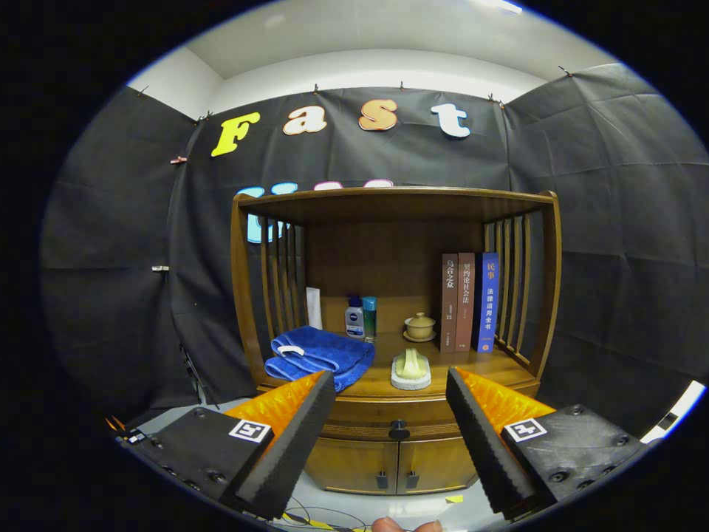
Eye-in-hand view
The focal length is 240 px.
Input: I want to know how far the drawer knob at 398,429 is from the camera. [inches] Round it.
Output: about 13 in
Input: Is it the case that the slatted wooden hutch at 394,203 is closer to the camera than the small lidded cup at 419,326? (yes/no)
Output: yes
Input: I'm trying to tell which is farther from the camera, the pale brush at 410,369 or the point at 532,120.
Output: the point at 532,120
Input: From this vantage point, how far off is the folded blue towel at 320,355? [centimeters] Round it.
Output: about 43 cm
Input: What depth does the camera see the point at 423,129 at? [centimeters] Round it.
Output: about 106 cm
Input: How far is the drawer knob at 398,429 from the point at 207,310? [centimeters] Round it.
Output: about 118 cm
